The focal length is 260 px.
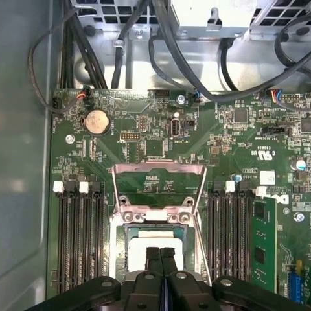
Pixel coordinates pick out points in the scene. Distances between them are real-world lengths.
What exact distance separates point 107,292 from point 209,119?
0.163m

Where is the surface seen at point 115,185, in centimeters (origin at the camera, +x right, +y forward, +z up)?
(-3.2, 20.4, -2.4)

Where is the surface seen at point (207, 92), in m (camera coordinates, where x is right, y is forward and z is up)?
(0.040, 0.199, 0.048)

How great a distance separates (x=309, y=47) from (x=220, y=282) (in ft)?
0.782

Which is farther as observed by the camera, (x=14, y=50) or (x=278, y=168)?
(x=278, y=168)

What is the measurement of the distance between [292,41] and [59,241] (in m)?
0.277

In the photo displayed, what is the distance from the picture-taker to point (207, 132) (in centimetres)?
22.2

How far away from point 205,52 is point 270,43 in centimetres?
6.2

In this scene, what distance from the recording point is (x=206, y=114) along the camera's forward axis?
0.732 feet

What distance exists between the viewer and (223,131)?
0.222 meters

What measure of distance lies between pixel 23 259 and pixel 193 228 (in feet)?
0.427

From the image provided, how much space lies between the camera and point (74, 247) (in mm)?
209

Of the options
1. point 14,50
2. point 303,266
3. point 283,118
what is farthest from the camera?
point 283,118

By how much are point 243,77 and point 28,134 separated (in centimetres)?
19.1

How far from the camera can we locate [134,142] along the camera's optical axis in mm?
219

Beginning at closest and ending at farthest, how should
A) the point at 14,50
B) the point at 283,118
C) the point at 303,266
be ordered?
1. the point at 14,50
2. the point at 303,266
3. the point at 283,118

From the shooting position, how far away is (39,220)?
0.657ft

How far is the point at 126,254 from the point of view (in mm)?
210

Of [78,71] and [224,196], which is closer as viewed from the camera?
[224,196]

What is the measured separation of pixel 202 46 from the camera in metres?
0.241

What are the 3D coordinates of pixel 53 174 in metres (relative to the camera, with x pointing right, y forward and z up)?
(-0.087, 0.215, -0.016)

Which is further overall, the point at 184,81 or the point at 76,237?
the point at 184,81

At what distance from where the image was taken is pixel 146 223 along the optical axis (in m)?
0.210
